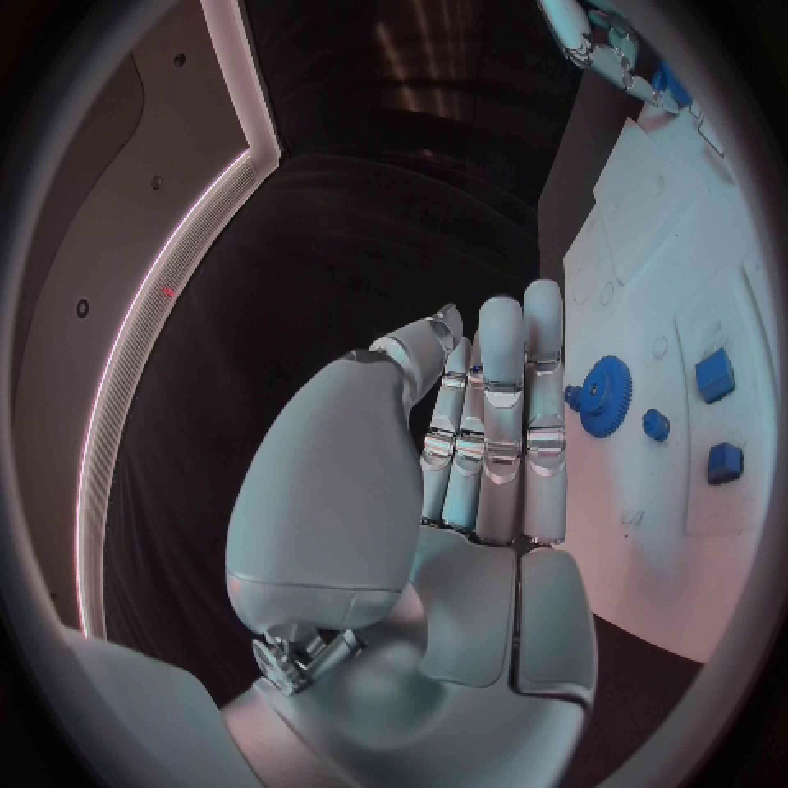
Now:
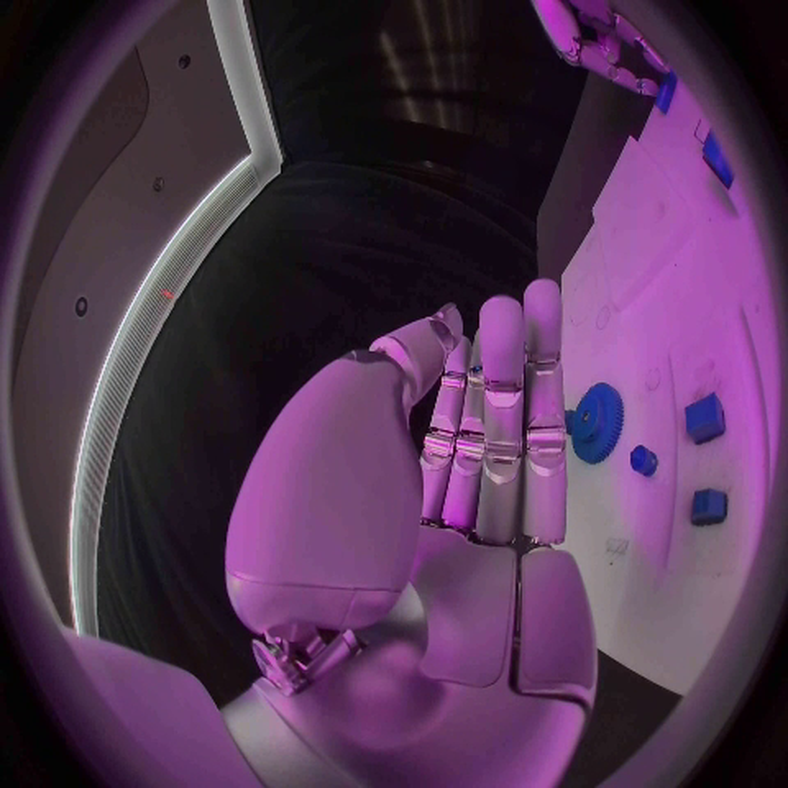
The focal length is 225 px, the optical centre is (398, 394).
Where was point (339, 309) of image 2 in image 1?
[340, 300]
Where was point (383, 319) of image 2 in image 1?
[384, 312]
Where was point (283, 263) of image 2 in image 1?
[283, 256]
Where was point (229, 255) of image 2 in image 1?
[228, 250]
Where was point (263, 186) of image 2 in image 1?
[262, 180]
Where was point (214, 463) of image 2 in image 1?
[217, 458]
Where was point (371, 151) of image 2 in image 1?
[370, 143]
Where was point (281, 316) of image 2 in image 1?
[282, 308]
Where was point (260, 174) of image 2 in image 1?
[258, 169]
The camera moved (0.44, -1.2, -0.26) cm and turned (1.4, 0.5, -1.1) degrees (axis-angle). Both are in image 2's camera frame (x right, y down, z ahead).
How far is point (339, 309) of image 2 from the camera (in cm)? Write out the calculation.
Same point in image 1: (340, 300)
Lens distortion: too large to triangulate
Depth ≈ 79.2 cm
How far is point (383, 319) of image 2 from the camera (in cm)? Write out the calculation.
Same point in image 1: (384, 312)
Lens distortion: too large to triangulate
Depth ≈ 78.7 cm
